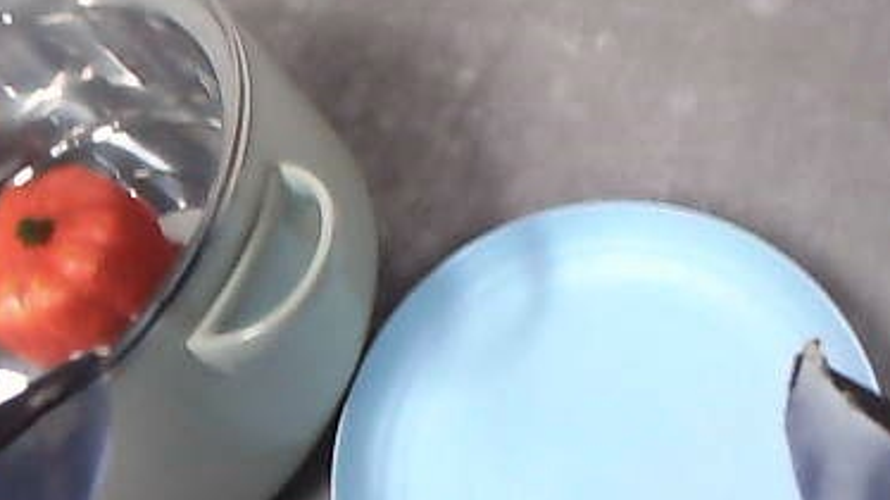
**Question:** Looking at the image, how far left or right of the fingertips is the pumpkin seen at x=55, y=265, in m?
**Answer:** left: 0.146 metres

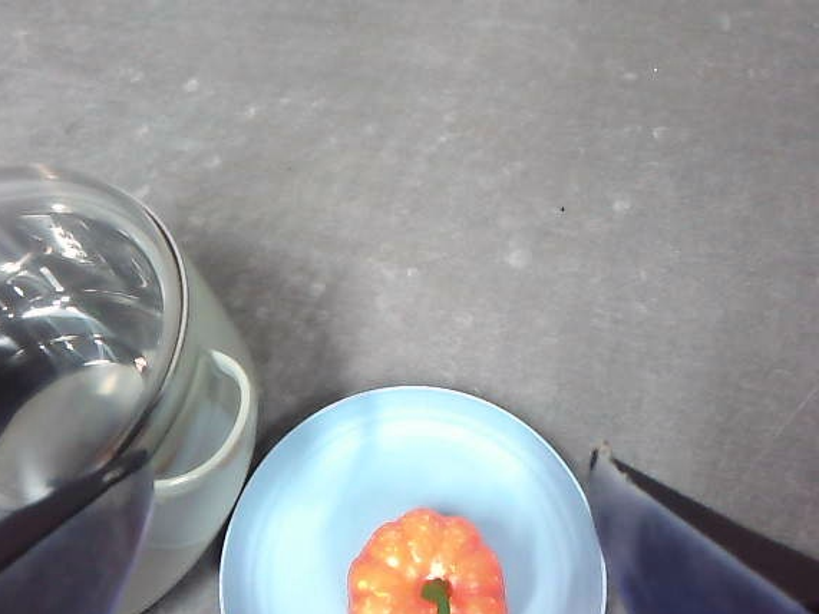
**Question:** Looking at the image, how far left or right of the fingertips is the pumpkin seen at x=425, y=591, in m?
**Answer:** right: 0.025 metres

